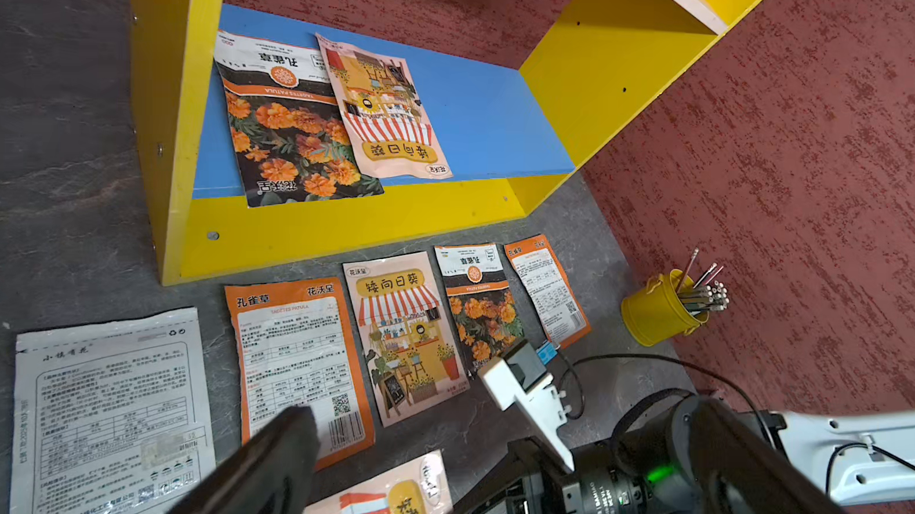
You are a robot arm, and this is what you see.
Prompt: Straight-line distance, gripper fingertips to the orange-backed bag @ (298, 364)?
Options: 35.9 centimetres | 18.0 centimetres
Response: 35.9 centimetres

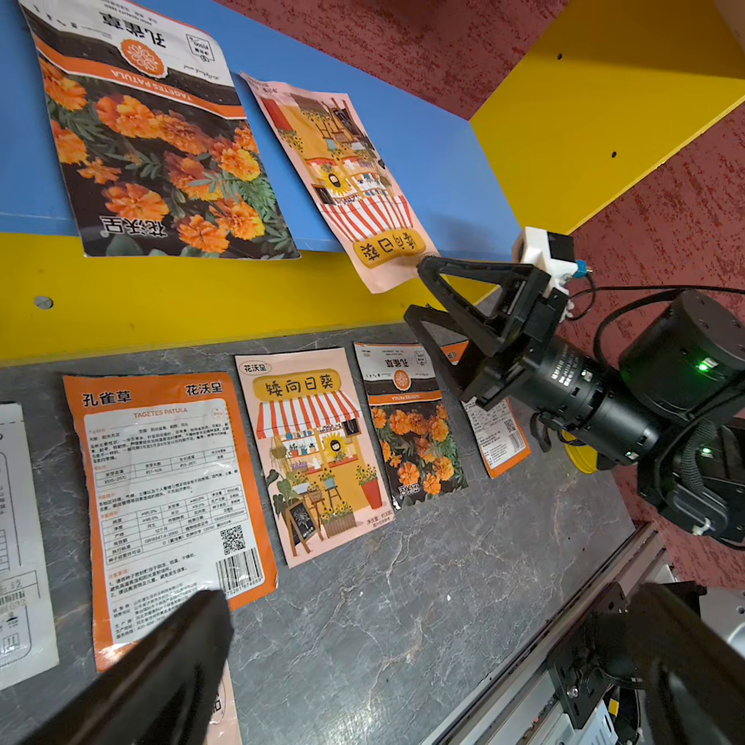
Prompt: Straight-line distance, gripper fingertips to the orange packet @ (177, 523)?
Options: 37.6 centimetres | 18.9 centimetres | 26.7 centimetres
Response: 26.7 centimetres

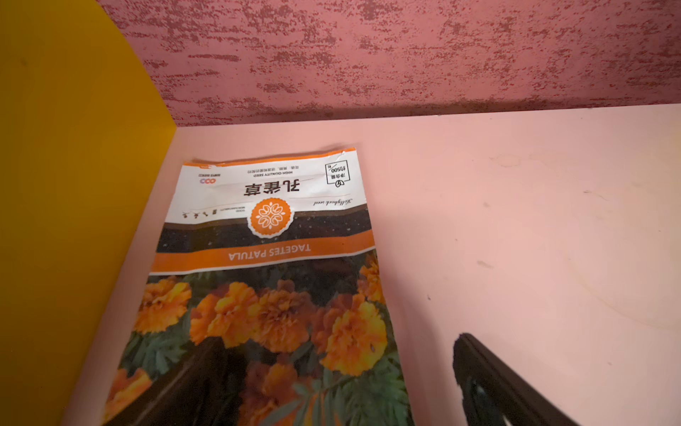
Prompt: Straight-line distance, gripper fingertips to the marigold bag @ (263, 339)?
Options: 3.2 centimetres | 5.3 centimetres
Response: 3.2 centimetres

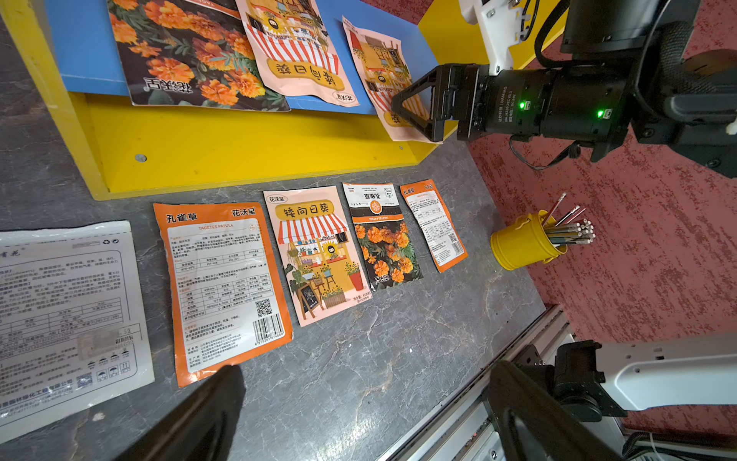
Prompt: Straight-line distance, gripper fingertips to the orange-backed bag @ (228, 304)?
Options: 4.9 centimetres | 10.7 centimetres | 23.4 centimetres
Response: 23.4 centimetres

